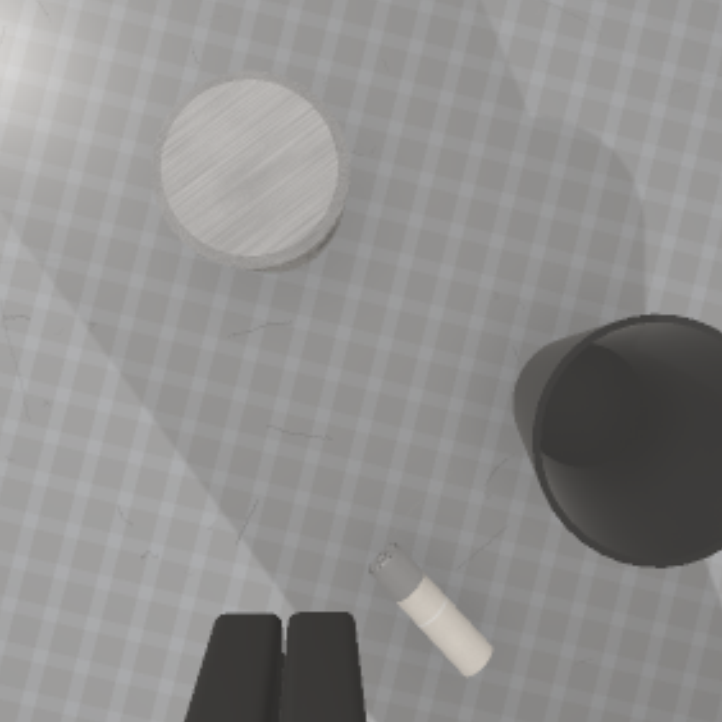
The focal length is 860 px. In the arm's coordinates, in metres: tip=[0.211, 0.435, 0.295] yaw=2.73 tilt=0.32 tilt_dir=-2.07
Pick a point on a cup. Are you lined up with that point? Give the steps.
Cup: at (651, 439)
Where the gripper would land: (314, 393)
Error right in the picture ~ 0.152 m
Error up in the picture ~ -0.022 m
Picture right, in the arm's axes = (cos(yaw), sin(yaw)) = (cos(2.73), sin(2.73)) = (-0.916, 0.400)
Picture up, in the arm's axes = (-sin(yaw), cos(yaw)) = (-0.400, -0.916)
Move = error right * picture right + error up * picture up = 0.152 * (-0.916, 0.400) + (-0.022) * (-0.400, -0.916) = (-0.130, 0.081) m
New position = tip + move = (0.211, 0.435) + (-0.130, 0.081) = (0.081, 0.516) m
Length of the move = sqrt((-0.130)**2 + 0.081**2) = 0.153 m
Lined up (within 0.02 m)? 0.153 >= 0.02, so no
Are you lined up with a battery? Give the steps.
Battery: at (431, 610)
Where the gripper would land: (314, 393)
Error right in the picture ~ 0.051 m
Error up in the picture ~ -0.096 m
Picture right, in the arm's axes = (cos(yaw), sin(yaw)) = (cos(2.73), sin(2.73)) = (-0.916, 0.400)
Picture up, in the arm's axes = (-sin(yaw), cos(yaw)) = (-0.400, -0.916)
Move = error right * picture right + error up * picture up = 0.051 * (-0.916, 0.400) + (-0.096) * (-0.400, -0.916) = (-0.008, 0.108) m
New position = tip + move = (0.211, 0.435) + (-0.008, 0.108) = (0.203, 0.543) m
Length of the move = sqrt((-0.008)**2 + 0.108**2) = 0.108 m
Lined up (within 0.02 m)? 0.108 >= 0.02, so no
